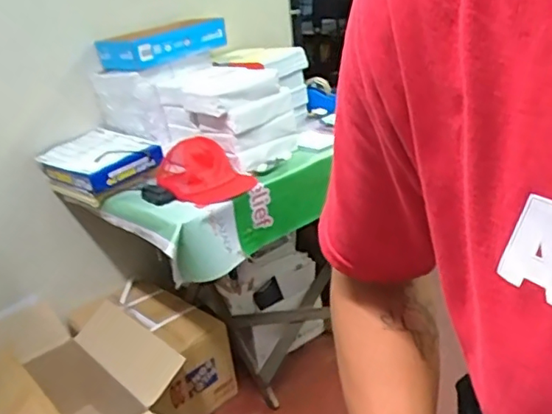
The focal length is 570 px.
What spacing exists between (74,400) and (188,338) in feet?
1.408

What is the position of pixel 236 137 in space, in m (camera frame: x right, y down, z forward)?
(-0.101, -0.177, 1.456)

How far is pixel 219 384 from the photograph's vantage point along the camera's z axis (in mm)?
1690

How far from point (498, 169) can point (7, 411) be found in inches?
55.92

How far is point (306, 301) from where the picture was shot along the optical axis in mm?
1859

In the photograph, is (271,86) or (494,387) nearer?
(494,387)

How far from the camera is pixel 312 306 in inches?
73.67

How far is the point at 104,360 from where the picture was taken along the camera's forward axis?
165.5 cm

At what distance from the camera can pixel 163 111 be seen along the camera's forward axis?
1.666 metres

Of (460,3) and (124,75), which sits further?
(124,75)

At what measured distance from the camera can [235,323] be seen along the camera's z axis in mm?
1702

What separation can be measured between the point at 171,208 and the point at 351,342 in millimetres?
989

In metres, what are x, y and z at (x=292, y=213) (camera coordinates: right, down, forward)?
(0.043, 0.017, 1.508)

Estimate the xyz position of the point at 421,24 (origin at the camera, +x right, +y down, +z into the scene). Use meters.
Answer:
(0.060, -0.076, 0.239)

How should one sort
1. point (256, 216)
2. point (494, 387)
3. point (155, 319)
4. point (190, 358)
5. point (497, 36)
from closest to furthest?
1. point (497, 36)
2. point (494, 387)
3. point (256, 216)
4. point (190, 358)
5. point (155, 319)

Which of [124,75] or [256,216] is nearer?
[256,216]

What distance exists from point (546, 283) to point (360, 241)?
0.163 m

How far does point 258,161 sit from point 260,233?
19.0 cm

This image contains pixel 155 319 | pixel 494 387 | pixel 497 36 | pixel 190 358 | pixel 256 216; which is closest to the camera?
pixel 497 36

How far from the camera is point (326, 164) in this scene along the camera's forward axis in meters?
1.583

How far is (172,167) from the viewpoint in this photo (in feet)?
4.817

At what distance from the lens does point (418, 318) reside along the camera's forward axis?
40.8 cm

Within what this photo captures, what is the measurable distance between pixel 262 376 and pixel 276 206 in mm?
576
